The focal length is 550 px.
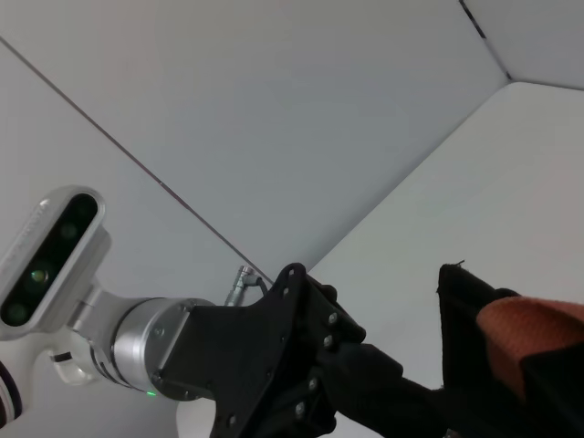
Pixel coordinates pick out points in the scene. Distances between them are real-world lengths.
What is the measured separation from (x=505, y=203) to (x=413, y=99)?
0.221 metres

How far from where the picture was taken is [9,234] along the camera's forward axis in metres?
0.633

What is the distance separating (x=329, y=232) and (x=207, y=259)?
0.554 ft

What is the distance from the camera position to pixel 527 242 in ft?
1.682

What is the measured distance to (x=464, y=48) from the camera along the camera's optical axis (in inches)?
28.74

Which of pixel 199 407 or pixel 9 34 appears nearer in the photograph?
pixel 9 34

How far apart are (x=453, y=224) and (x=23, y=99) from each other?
0.481 m

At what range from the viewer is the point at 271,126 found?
0.684 m

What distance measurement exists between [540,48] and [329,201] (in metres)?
0.309

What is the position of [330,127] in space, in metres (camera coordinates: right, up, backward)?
(0.042, 0.119, -0.708)

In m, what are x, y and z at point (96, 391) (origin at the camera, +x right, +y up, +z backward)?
(-0.264, -0.224, -0.728)

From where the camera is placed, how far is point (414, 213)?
671mm

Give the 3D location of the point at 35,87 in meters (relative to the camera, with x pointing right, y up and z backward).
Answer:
(-0.280, 0.142, -0.593)

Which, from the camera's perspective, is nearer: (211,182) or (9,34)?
(9,34)

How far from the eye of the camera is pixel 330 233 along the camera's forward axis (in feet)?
2.475

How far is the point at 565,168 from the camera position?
0.549 metres

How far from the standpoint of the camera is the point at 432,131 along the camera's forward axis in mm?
755

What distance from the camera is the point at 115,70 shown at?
0.612m

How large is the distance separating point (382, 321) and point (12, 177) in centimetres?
43.2

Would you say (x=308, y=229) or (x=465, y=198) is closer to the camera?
(x=465, y=198)

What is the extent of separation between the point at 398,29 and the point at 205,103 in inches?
10.18
